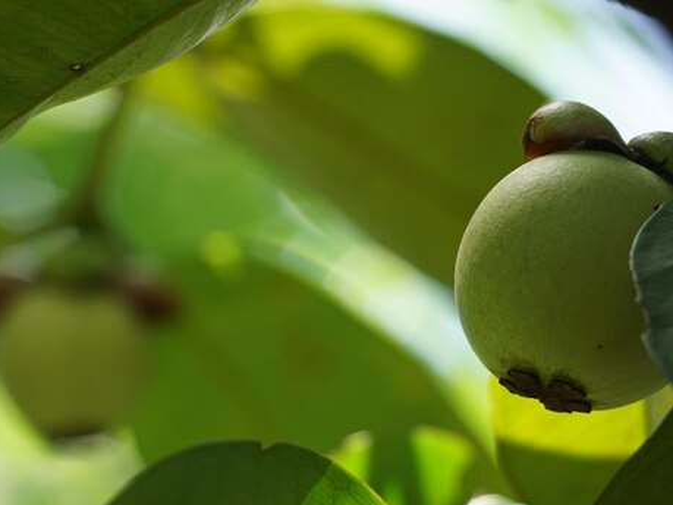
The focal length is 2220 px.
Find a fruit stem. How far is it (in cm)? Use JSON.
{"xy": [100, 165], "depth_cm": 77.3}
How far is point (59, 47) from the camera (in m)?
0.47
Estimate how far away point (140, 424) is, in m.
0.78
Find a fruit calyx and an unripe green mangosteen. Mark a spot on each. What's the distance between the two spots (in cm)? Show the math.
Fruit calyx: at (569, 131), depth: about 44.6 cm
Unripe green mangosteen: at (560, 281), depth: about 41.9 cm
Difference in the image plane: about 3.0 cm
Depth difference = 44.6 - 41.9 = 2.7 cm
Straight-line distance = sqrt(difference in the image plane^2 + depth difference^2) = sqrt(3.0^2 + 2.7^2) = 4.0 cm
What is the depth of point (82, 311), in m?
0.74
